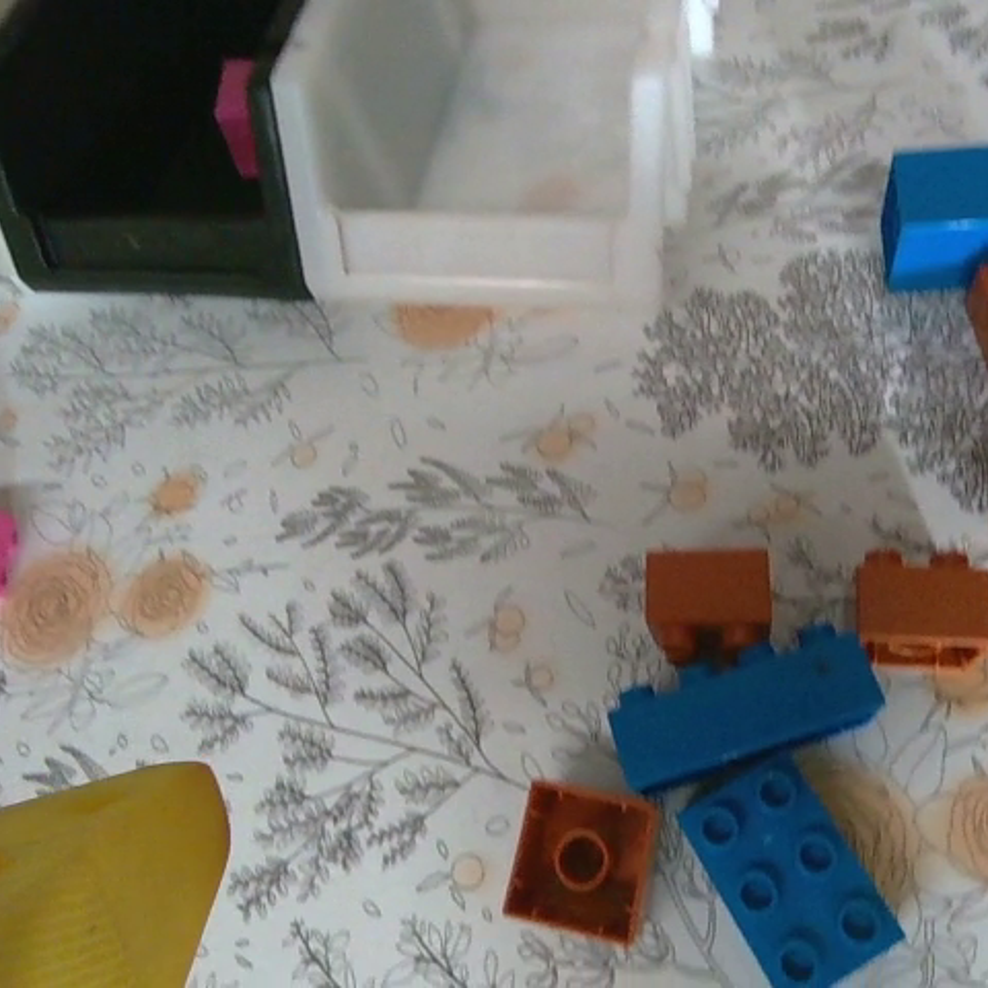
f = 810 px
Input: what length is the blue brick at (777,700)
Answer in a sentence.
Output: Along its longest axis, the blue brick at (777,700) measures 0.063 m.
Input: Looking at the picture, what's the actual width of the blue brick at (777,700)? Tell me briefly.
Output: For the blue brick at (777,700), the width is 0.020 m.
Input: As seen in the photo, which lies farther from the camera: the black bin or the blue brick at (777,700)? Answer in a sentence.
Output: In this photo, of the black bin and the blue brick at (777,700), the more distant one is the black bin.
